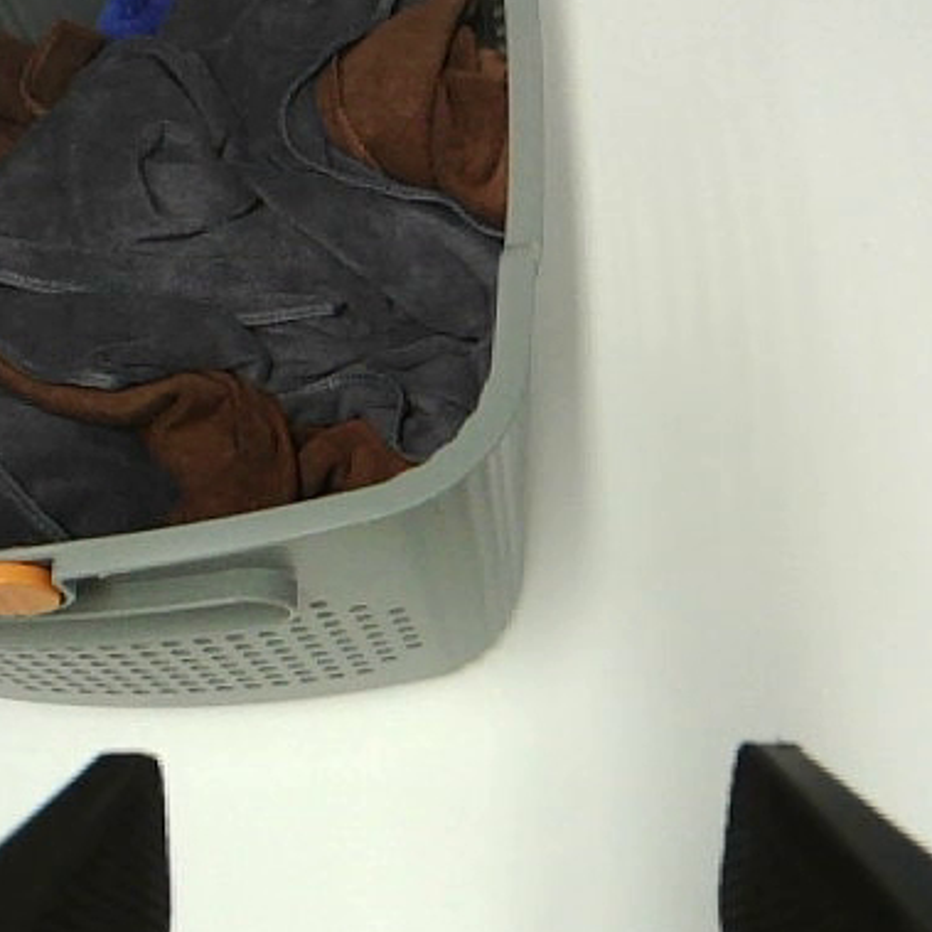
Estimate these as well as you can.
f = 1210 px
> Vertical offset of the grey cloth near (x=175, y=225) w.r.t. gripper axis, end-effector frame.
Up 0.007 m.
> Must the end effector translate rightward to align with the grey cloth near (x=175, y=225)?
Nope.
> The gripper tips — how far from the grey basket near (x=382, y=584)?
Around 0.228 m.
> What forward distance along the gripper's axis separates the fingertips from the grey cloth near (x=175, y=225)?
Around 0.409 m.
